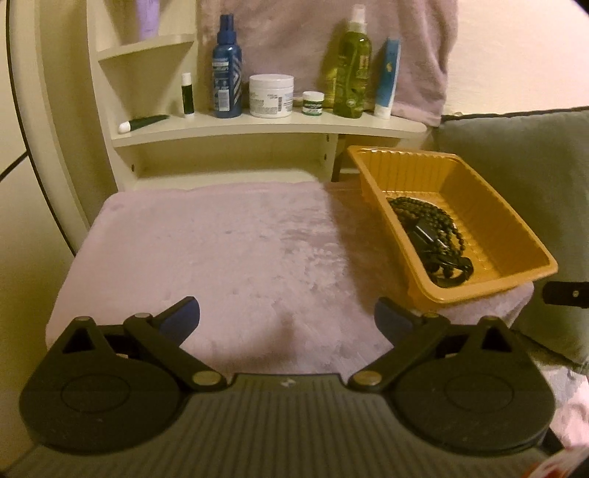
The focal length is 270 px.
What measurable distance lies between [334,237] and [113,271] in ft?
0.86

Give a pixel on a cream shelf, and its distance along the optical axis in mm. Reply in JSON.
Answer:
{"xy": [257, 128], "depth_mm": 351}

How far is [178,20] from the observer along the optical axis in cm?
29.7

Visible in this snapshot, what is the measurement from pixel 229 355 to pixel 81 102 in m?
0.47

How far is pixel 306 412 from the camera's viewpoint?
0.05 meters

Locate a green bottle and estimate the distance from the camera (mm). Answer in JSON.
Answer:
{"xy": [351, 74], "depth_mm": 345}

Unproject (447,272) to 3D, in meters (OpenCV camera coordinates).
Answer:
(0.180, 0.043, 0.271)

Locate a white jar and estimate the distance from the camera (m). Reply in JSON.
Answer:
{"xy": [271, 96], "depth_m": 0.343}

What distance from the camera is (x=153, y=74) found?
1.137 feet

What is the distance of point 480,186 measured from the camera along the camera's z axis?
0.33 meters

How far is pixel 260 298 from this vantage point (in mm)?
256

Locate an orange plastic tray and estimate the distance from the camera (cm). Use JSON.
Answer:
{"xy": [515, 235], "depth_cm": 26.5}

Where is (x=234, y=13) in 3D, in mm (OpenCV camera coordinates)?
(-77, -319, 296)

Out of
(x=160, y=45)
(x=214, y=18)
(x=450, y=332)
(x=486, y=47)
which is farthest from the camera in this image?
(x=486, y=47)

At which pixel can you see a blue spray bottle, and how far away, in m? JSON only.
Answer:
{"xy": [226, 74], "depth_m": 0.321}

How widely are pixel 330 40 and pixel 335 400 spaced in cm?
44.5

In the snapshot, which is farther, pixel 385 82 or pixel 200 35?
pixel 385 82

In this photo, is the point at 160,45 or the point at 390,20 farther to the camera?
the point at 390,20

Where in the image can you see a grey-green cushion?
[522, 176]

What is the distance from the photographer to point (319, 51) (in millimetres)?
354

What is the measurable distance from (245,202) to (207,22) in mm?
281

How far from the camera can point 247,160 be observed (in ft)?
1.56

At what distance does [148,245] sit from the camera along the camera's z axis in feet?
0.98
